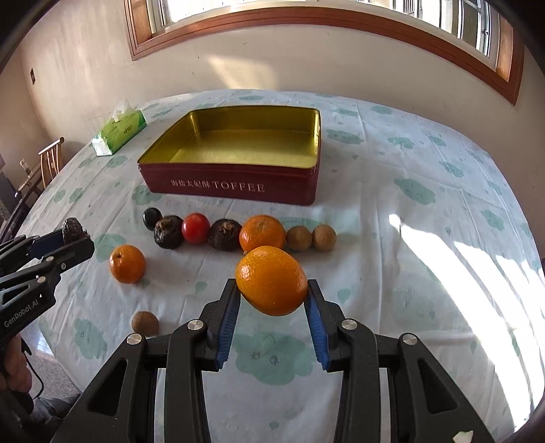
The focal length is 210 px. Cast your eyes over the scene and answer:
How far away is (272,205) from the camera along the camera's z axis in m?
0.235

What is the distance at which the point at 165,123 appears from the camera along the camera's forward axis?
1.404 ft

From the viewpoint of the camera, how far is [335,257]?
0.625ft

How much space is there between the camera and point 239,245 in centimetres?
20.4

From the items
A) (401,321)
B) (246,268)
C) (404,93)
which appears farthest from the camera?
(404,93)

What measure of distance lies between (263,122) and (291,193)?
190mm

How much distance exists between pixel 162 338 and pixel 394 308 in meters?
0.179

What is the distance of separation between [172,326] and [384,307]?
0.616 feet

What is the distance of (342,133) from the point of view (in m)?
0.334

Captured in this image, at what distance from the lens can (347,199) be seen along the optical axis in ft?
0.768

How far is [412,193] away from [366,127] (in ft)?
0.620

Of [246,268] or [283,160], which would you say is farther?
[283,160]

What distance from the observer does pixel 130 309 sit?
16.5 centimetres

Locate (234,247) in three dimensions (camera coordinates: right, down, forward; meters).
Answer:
(-0.035, 0.016, 0.203)

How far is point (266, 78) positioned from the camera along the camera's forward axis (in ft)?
1.890

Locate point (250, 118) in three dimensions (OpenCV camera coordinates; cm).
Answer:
(-3.5, -19.8, 32.9)

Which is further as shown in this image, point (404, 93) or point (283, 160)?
point (404, 93)
